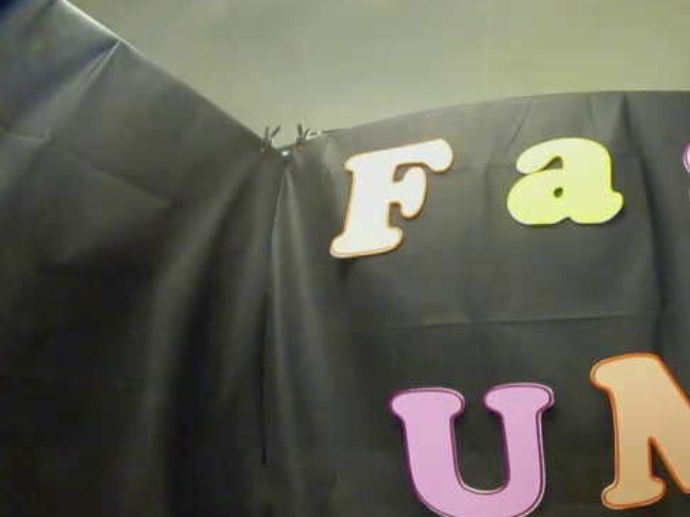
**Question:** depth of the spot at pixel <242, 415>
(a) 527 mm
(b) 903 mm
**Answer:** b

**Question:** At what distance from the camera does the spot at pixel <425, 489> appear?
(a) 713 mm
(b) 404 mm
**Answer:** a

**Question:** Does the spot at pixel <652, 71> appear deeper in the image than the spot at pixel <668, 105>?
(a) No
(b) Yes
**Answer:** b

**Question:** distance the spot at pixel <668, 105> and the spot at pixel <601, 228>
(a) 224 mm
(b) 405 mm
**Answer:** b

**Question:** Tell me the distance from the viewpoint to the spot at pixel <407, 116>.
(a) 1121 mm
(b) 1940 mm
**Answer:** a

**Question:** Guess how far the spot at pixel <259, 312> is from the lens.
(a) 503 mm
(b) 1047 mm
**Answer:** b

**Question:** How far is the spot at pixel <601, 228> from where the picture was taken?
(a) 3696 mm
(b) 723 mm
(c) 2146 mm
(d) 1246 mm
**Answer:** b

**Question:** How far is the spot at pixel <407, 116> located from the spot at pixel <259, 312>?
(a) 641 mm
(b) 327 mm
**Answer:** a

